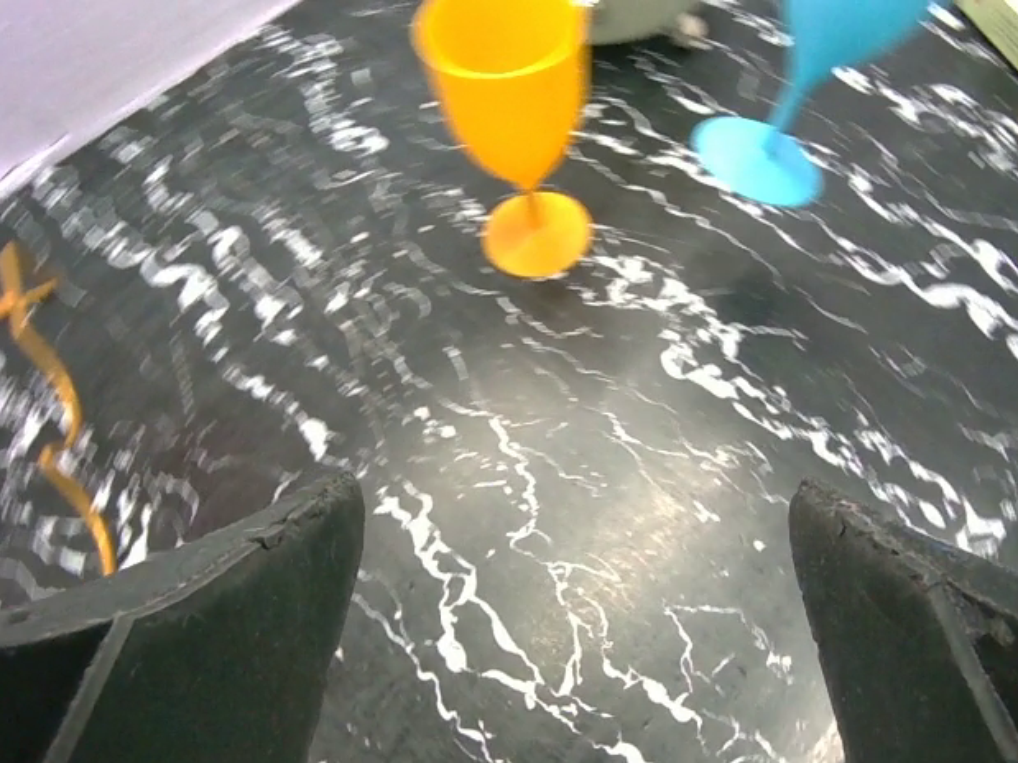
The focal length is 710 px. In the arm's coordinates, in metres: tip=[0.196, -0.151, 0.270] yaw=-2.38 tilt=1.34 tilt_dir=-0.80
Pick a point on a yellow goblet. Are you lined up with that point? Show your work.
Yellow goblet: pixel (504, 50)
Where the gripper would land if it went straight down: (600, 648)
Error right in the picture ≈ -0.050 m
Error up in the picture ≈ 0.309 m
Picture right, in the arm's axes = (cos(yaw), sin(yaw)) = (cos(-2.38), sin(-2.38)) = (-0.724, -0.690)
Picture up, in the arm's axes = (-sin(yaw), cos(yaw)) = (0.690, -0.724)
Move = error right × picture right + error up × picture up = -0.050 × (-0.724, -0.690) + 0.309 × (0.690, -0.724) = (0.249, -0.189) m
Target = tip + move = (0.196, -0.151) + (0.249, -0.189) = (0.445, -0.340) m
Length of the move = √(0.249² + (-0.189)²) = 0.313 m
Lined up (within 0.02 m)? 0.313 ≥ 0.02, so no
